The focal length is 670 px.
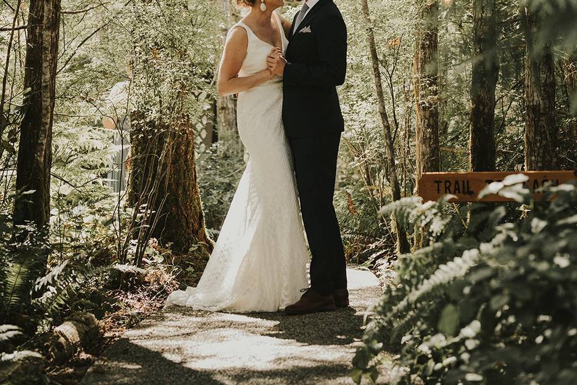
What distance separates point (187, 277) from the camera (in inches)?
256

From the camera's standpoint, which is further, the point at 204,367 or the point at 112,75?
the point at 112,75

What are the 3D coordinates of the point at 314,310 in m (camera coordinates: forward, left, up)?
(4.94, -0.19, -0.87)

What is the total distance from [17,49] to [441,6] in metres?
3.98

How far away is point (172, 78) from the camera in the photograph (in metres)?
6.10

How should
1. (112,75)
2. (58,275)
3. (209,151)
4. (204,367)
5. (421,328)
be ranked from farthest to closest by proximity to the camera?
(209,151) > (112,75) > (58,275) > (204,367) > (421,328)

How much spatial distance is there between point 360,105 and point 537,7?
5814 mm

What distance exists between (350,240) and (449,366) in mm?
6374

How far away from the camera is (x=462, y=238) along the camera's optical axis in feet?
8.89

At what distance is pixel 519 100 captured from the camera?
306 inches

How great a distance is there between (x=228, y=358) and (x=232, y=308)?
137cm

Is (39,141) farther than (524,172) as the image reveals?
Yes

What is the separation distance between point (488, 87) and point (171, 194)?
398 cm

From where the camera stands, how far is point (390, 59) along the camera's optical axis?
8.48 meters

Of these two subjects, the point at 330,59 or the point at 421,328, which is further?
the point at 330,59

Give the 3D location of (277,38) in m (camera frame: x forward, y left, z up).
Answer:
(5.33, 0.08, 1.23)

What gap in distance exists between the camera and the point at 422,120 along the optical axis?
717 cm

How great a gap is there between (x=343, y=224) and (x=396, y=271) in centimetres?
679

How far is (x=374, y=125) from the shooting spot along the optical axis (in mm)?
8961

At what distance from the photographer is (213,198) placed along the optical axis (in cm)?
1301

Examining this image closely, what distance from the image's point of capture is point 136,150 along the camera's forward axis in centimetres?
746

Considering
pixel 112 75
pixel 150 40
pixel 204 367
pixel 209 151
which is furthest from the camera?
pixel 209 151

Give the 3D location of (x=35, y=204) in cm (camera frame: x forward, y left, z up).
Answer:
(494, 187, -9)
